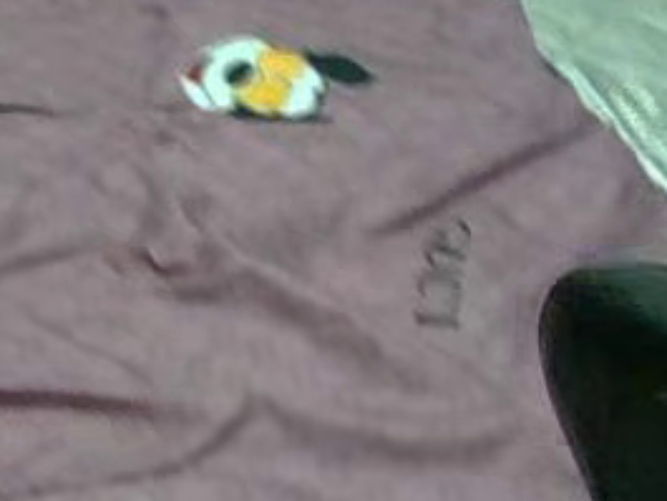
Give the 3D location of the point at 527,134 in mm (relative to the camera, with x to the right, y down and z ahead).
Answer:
(124, -76, 700)

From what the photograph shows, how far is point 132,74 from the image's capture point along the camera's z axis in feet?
2.318

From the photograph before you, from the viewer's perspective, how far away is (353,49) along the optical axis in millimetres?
772

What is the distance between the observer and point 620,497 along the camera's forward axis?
0.303 ft

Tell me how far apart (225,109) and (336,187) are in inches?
4.31

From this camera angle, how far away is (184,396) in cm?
47.8

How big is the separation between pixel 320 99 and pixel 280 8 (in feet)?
0.417

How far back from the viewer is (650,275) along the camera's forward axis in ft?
0.332

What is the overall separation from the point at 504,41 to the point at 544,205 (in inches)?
8.16

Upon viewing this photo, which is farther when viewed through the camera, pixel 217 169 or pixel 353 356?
pixel 217 169

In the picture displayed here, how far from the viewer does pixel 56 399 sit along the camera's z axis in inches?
18.50

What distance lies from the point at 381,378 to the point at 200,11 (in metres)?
0.386

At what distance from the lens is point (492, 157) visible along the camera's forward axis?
2.207 ft

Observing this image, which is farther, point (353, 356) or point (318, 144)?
point (318, 144)

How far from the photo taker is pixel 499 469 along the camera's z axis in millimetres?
486

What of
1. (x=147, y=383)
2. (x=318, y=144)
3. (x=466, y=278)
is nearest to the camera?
(x=147, y=383)

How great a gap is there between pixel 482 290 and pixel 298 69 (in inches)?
9.47

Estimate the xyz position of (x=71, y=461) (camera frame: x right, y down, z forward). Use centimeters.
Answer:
(-11.7, 9.5, 44.7)

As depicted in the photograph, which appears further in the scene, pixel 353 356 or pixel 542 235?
pixel 542 235

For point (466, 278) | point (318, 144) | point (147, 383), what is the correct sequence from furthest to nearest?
point (318, 144)
point (466, 278)
point (147, 383)

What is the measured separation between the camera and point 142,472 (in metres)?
0.447

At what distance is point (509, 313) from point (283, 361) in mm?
134

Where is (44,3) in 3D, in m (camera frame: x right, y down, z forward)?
(-0.221, -0.189, 0.761)
